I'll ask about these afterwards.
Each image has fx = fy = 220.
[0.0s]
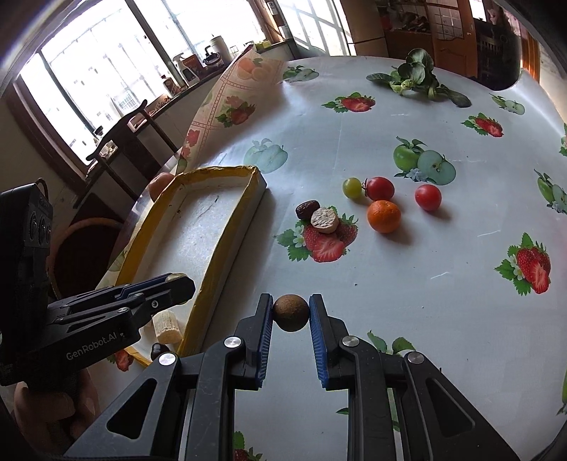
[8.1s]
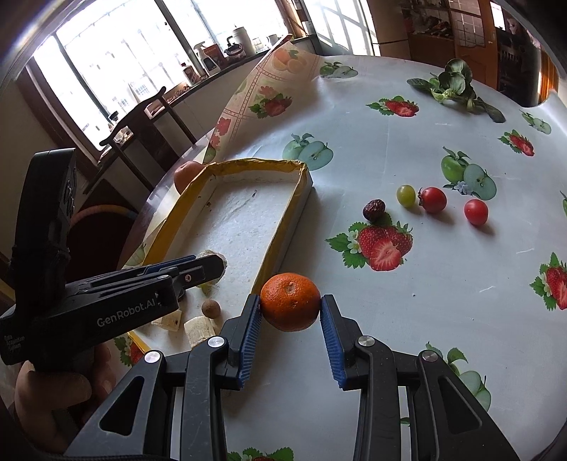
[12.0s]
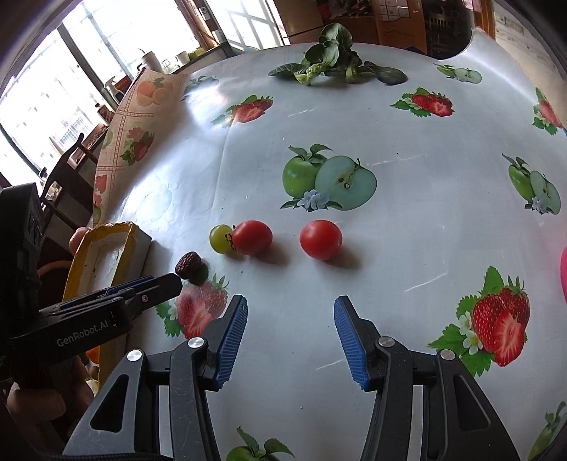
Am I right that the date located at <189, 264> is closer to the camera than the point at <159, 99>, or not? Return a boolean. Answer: True
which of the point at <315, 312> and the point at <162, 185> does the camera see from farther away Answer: The point at <162, 185>.
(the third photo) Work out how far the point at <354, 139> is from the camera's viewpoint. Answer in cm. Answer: About 21 cm.
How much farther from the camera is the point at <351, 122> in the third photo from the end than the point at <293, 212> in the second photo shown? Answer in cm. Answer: 6 cm.
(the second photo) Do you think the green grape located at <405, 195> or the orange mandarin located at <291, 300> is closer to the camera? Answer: The orange mandarin.
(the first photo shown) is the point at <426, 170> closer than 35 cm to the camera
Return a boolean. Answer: True
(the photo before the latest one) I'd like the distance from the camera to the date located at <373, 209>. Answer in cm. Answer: About 23 cm.
